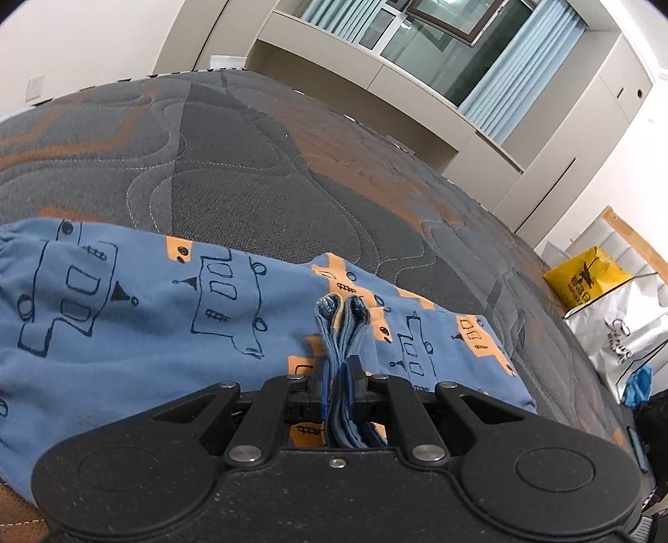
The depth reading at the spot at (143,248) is 0.148 m.
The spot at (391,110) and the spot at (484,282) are 1.812 m apart.
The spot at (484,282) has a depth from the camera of 0.526 m.
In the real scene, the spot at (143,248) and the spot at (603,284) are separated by 1.137 m, point to point.
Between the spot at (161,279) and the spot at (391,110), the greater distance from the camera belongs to the spot at (391,110).
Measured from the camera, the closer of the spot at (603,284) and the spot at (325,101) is the spot at (603,284).
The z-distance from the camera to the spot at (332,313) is 0.166 m.
